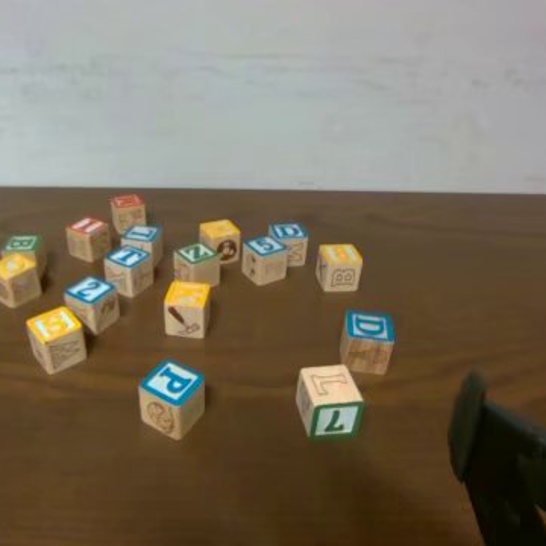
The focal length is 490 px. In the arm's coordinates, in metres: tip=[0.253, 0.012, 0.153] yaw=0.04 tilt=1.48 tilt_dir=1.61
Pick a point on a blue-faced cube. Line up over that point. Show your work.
Blue-faced cube: pixel (172, 387)
Spot straight below the gripper: below the picture
Error right in the picture ≈ -0.019 m
Error up in the picture ≈ 0.151 m
Picture right, in the arm's axes = (cos(yaw), sin(yaw)) = (cos(0.04), sin(0.04)) = (0.999, 0.040)
Picture up, in the arm's axes = (-sin(yaw), cos(yaw)) = (-0.040, 0.999)
Move = error right · picture right + error up · picture up = -0.019 · (0.999, 0.040) + 0.151 · (-0.040, 0.999) = (-0.025, 0.150) m
New position = tip + move = (0.253, 0.012) + (-0.025, 0.150) = (0.228, 0.162) m
Length of the move = √((-0.025)² + 0.150²) = 0.152 m
Lined up before the move (within 0.02 m)? 0.152 ≥ 0.02, so no
